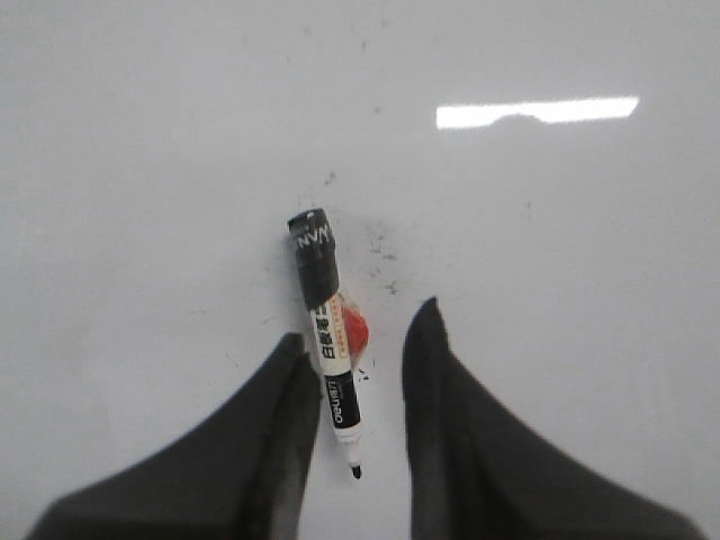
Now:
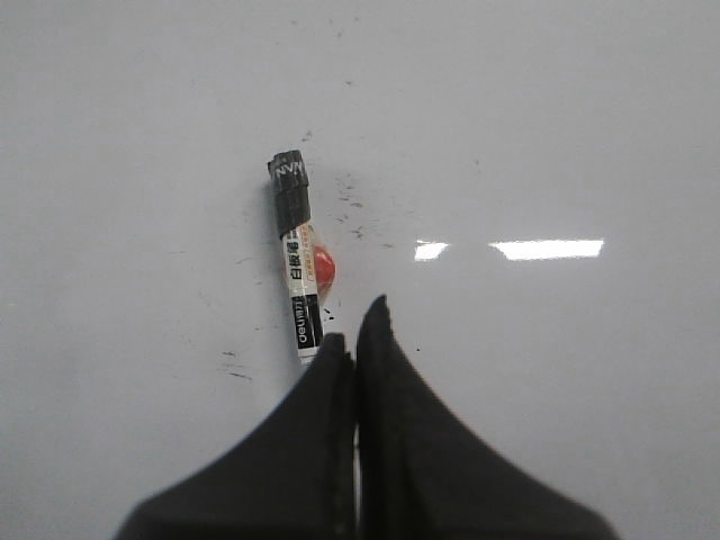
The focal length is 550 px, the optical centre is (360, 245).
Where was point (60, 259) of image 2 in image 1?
[72, 323]
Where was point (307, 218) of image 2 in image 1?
[336, 288]
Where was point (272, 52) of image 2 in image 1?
[282, 77]
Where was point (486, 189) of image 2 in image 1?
[538, 236]
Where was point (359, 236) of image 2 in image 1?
[393, 292]
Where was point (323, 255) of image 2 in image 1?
[355, 321]
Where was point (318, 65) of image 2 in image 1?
[339, 92]
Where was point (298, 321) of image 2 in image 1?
[333, 401]
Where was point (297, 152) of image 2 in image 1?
[321, 213]
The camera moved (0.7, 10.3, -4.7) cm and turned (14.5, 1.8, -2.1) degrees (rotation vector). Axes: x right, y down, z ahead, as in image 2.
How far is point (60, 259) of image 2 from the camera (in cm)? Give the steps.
Match in image 1: (72, 323)
Lens distortion: small
Corrected for the turn = (72, 323) rotated by (-14.5, -1.8, 2.1) degrees = (23, 464)
Shift in y = 464 - 259 = 205 px
Pixels from centre = 464 - 245 = 219 px
Depth = (focal length · move down - pixels from centre · move ahead) / shift = (550 · 10.3 - 219 · (-4.7)) / 205 = (5665 - (-1029.3)) / 205 = 6694.3 / 205 = 32.7 cm
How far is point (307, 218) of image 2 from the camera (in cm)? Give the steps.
Match in image 1: (336, 288)
Lens distortion: small
Corrected for the turn = (336, 288) rotated by (-14.5, -1.8, 2.1) degrees = (312, 433)
Shift in y = 433 - 218 = 215 px
Pixels from centre = 433 - 245 = 188 px
Depth = (focal length · move down - pixels from centre · move ahead) / shift = (550 · 10.3 - 188 · (-4.7)) / 215 = (5665 - (-883.6)) / 215 = 6548.6 / 215 = 30.5 cm
